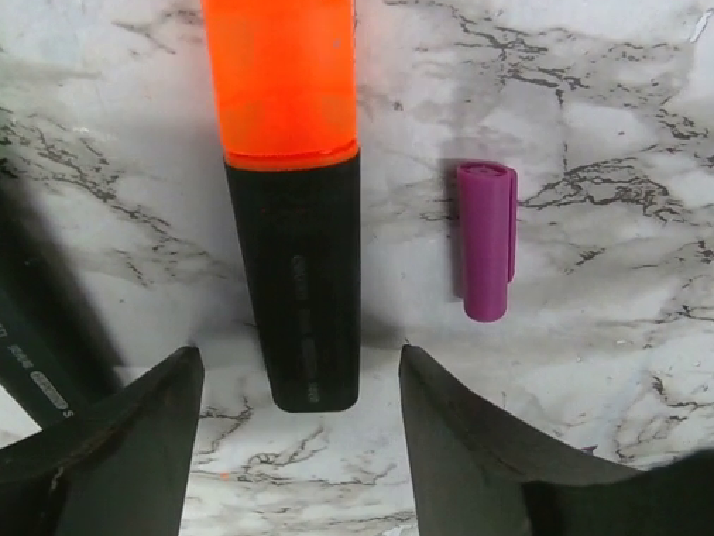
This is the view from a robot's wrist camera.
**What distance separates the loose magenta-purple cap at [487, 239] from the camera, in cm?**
13.0 cm

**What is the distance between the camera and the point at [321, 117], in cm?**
10.3 cm

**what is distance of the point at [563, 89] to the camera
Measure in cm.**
12.4 cm

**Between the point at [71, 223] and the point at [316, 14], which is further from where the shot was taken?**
The point at [71, 223]

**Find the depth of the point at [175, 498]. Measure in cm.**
11.8 cm

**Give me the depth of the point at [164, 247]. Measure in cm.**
13.0 cm

